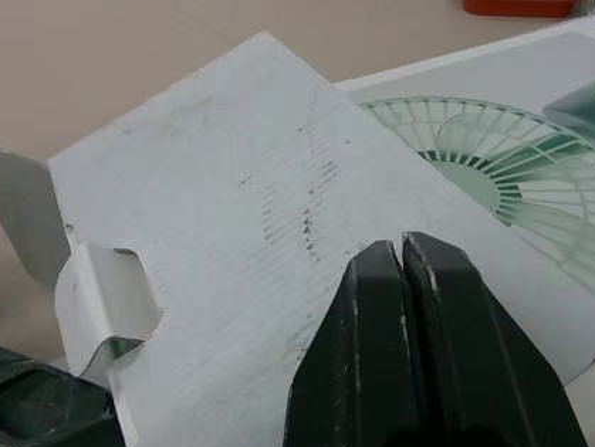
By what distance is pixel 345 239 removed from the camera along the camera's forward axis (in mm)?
121

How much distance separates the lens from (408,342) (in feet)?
0.22

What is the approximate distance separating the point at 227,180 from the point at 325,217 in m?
0.03

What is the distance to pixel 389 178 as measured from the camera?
0.428 ft

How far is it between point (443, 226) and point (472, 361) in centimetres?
5.7

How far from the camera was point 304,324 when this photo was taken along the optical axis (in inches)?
4.31

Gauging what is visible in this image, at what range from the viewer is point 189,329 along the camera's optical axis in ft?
0.39

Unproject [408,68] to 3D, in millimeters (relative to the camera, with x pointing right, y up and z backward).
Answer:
(44, 61, -216)

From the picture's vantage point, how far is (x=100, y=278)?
12.9cm

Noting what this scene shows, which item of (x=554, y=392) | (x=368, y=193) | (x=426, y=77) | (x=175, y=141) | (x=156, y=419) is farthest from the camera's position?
(x=426, y=77)

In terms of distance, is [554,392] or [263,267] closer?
[554,392]

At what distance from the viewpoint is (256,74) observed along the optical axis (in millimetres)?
174

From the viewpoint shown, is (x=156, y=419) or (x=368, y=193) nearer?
(x=156, y=419)

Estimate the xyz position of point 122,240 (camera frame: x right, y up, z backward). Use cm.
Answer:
(-4.3, -0.4, -14.3)

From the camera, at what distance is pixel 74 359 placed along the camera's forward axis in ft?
0.40

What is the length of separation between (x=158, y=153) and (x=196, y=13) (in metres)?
0.37

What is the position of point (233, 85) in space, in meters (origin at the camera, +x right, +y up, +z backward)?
(-0.019, 0.043, -0.174)

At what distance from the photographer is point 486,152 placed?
0.17m

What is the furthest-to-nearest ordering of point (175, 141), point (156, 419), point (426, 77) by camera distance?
point (426, 77) → point (175, 141) → point (156, 419)

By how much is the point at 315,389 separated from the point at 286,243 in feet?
0.20

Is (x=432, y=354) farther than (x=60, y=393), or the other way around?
(x=60, y=393)

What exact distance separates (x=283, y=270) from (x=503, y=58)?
14.9 centimetres

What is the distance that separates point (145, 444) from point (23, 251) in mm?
155
